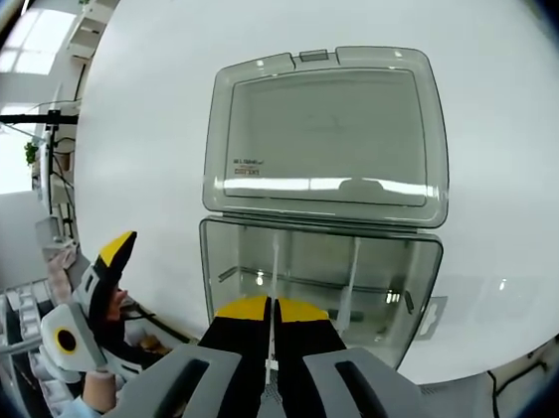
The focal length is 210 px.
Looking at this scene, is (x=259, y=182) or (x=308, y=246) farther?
(x=308, y=246)

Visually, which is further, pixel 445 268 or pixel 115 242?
pixel 115 242

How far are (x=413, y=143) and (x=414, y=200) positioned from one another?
0.114 ft

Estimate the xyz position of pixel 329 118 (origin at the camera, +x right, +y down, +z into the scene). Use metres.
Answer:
(0.033, -0.058, 0.124)

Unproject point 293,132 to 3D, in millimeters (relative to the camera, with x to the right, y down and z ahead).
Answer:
(10, -51, 133)

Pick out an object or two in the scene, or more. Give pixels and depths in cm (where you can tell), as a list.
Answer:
- thin clear divider [275, 257]
- box [427, 257]: 9.7 cm

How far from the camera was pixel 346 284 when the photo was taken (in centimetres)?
15.7

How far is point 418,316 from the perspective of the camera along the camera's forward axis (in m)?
0.099

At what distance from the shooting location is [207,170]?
0.500 feet

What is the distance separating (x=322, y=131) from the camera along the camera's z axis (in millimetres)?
126

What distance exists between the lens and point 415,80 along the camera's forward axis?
0.097m

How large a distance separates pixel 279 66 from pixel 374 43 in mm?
87

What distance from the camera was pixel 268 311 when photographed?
9.2 centimetres

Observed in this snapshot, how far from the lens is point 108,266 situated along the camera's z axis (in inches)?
5.68

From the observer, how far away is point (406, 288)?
0.456 ft

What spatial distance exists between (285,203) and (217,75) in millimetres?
118

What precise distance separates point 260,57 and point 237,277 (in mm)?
213

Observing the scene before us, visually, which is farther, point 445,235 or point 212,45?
point 212,45
